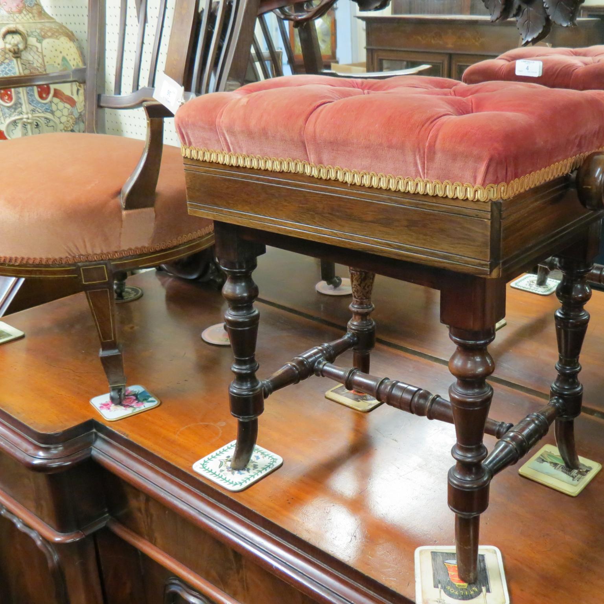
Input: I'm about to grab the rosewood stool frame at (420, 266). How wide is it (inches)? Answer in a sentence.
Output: The rosewood stool frame at (420, 266) has a width of 16.2 in.
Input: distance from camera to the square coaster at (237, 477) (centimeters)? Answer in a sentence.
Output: The square coaster at (237, 477) lies at roughly 148.6 cm from the camera.
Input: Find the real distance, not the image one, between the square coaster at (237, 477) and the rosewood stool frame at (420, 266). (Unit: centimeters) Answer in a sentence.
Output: The straight-line distance between the square coaster at (237, 477) and the rosewood stool frame at (420, 266) is 47.8 cm.
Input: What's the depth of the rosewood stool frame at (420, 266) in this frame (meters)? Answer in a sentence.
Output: From the viewpoint of this photo, the rosewood stool frame at (420, 266) is 1.176 m away.
